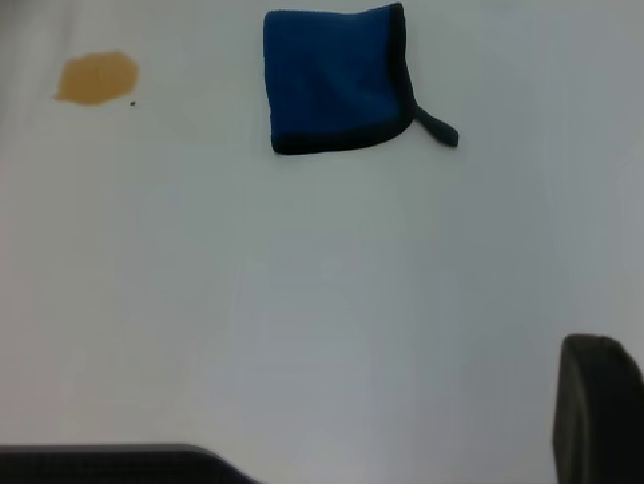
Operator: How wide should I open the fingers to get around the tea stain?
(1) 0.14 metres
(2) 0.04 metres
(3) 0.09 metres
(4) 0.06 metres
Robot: (4)
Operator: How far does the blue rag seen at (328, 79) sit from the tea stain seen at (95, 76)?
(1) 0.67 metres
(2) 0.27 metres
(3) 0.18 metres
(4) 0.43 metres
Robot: (3)
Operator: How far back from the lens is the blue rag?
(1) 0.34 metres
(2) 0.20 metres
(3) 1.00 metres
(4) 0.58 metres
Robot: (4)
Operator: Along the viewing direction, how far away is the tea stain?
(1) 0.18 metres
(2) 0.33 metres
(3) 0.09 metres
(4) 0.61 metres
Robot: (4)
